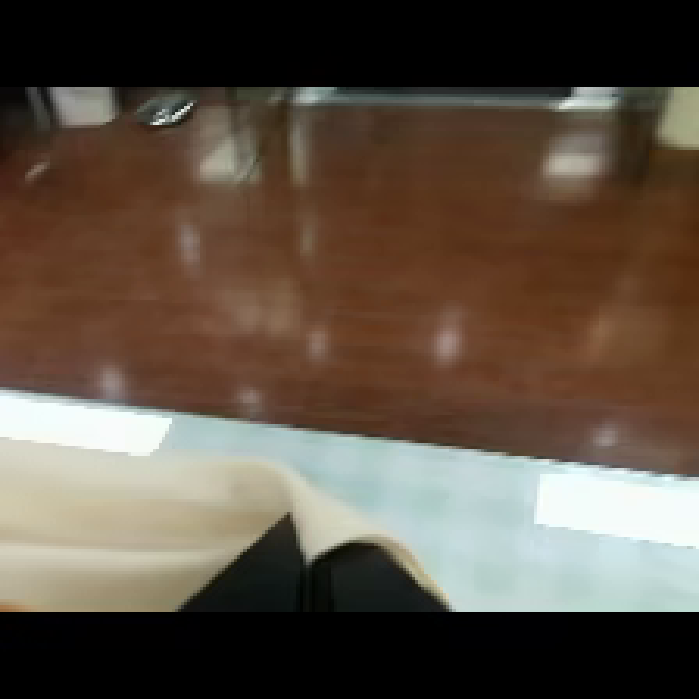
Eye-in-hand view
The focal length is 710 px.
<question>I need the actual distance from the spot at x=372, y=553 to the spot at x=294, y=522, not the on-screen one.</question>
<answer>2.8 centimetres.</answer>
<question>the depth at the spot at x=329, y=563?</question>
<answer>15.6 centimetres.</answer>
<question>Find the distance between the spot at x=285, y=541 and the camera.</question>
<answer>16.6 centimetres.</answer>
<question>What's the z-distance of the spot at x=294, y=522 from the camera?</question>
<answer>18.0 centimetres.</answer>
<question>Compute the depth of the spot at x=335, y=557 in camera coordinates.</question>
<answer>15.8 centimetres.</answer>
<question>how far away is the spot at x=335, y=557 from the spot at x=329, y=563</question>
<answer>0.3 centimetres.</answer>
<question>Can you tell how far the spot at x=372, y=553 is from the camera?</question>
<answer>15.9 centimetres.</answer>
